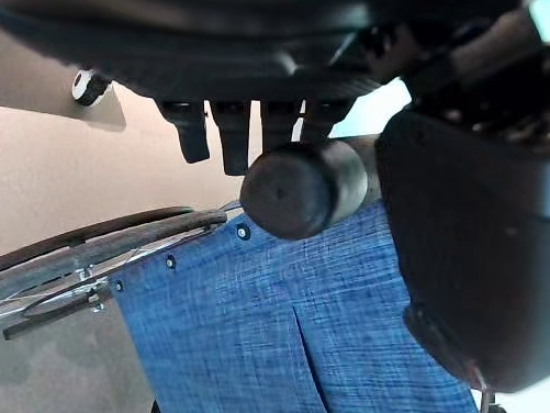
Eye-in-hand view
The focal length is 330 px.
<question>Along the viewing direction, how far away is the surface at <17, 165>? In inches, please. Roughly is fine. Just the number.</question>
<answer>23</answer>
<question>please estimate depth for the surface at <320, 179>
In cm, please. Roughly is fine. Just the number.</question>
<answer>8</answer>
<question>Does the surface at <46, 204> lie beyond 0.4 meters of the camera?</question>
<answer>yes</answer>
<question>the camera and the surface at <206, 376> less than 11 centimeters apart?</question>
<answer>no</answer>
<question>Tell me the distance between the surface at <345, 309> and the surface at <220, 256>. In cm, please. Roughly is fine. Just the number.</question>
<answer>10</answer>
